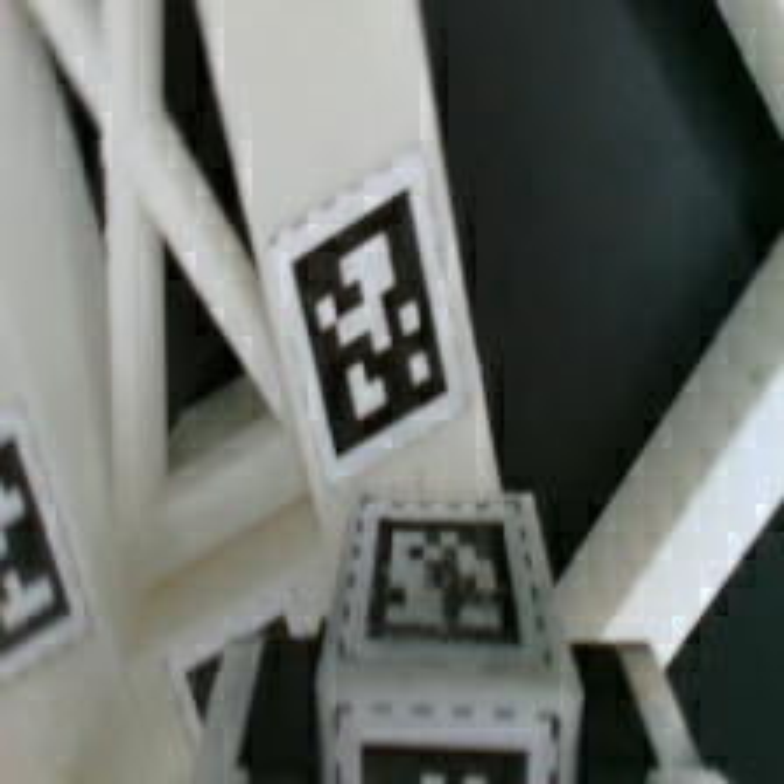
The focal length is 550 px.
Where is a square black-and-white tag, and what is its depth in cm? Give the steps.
Pixel: (362, 274)
Opposite edges: (295, 335), (446, 304)
Apparent size = sqrt((446 - 295)^2 + (335 - 304)^2) = 154 px
Actual size: about 2.4 cm
Distance = focal length * actual size / apparent size = 550 * 2.4 / 154 = 8.6 cm
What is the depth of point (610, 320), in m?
0.19
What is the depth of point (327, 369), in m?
0.09
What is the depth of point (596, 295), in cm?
18.7
